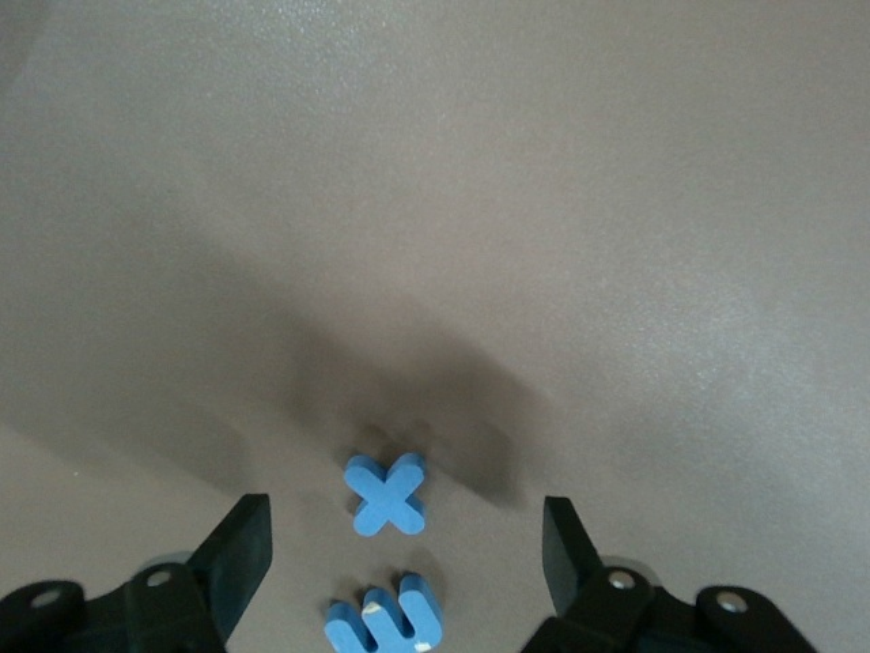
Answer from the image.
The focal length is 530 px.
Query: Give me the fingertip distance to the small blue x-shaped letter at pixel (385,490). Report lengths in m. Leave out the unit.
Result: 0.016
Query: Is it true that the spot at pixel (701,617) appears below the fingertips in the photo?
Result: yes
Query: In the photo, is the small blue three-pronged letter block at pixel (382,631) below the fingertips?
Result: yes
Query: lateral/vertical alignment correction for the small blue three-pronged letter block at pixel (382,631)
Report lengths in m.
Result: left 0.008 and down 0.036
